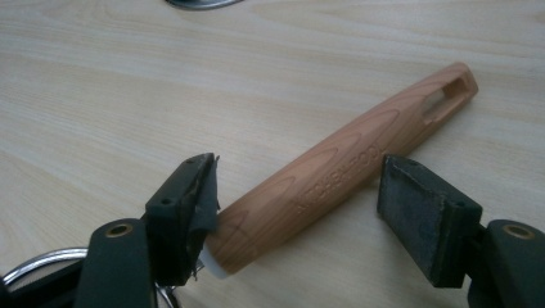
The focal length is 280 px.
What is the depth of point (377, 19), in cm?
14.9
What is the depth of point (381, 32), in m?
0.145
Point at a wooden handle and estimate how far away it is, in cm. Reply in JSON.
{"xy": [307, 189], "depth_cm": 9.9}
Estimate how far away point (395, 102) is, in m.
0.108
